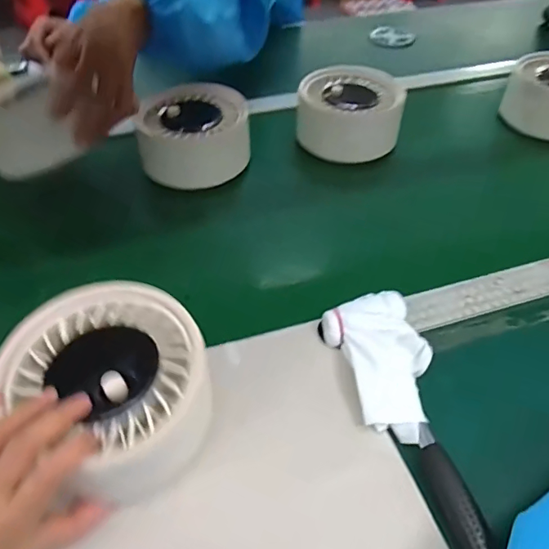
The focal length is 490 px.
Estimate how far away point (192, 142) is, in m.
0.60
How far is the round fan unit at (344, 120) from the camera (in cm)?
68.2
